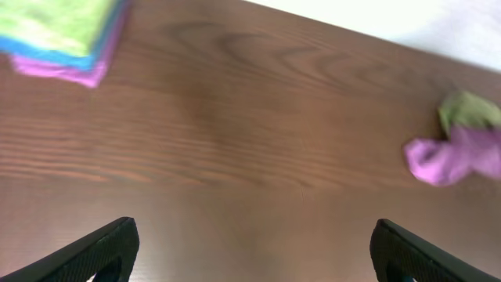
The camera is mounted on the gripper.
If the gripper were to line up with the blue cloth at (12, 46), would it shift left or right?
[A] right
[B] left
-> B
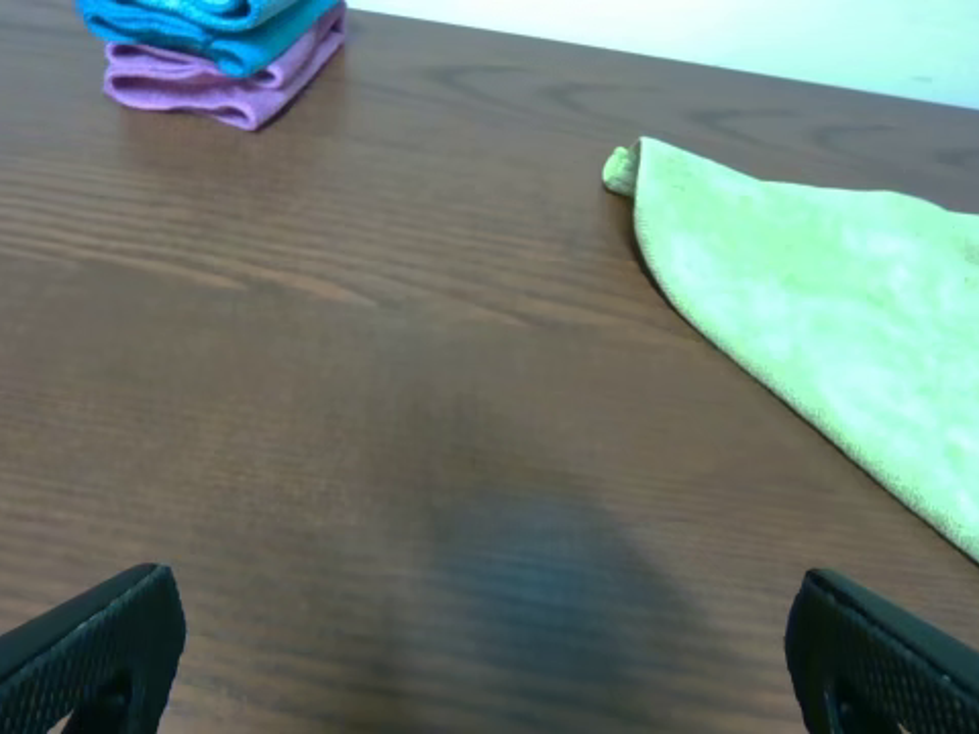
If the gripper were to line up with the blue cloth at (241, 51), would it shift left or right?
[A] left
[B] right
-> A
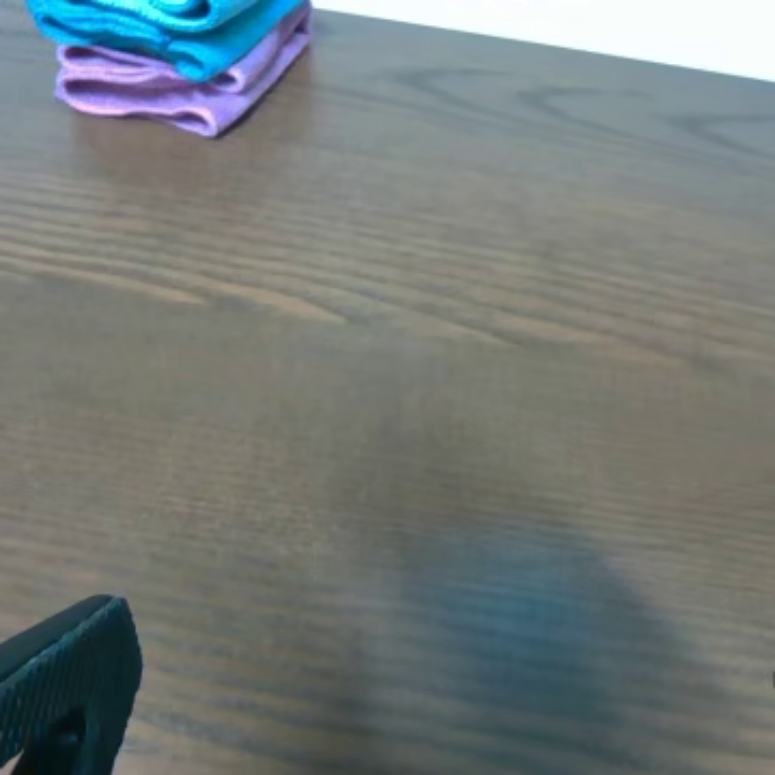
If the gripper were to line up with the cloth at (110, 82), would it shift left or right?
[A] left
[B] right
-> A
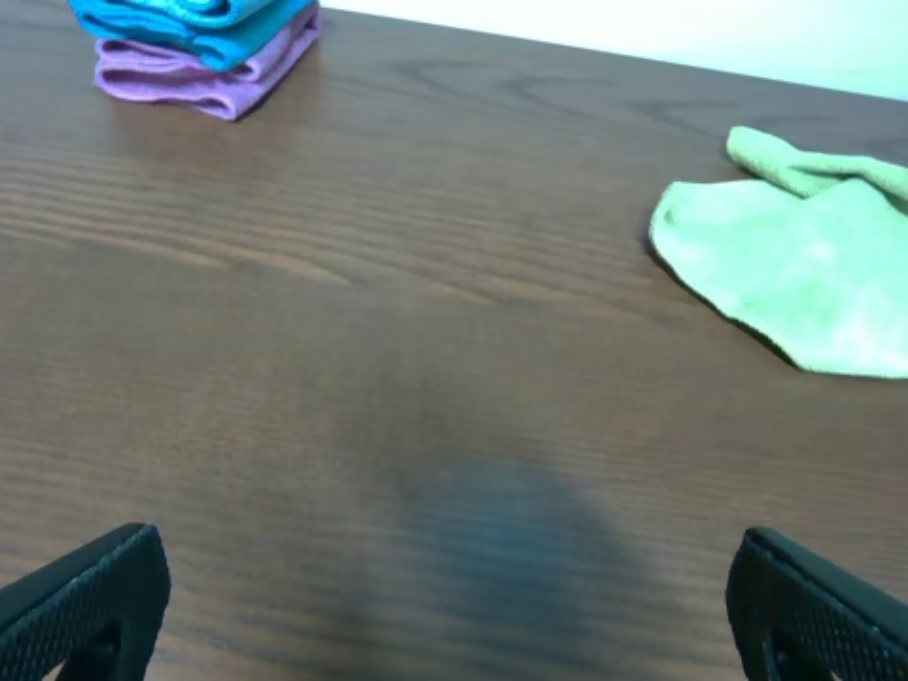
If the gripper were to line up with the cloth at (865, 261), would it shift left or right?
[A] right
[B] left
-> A
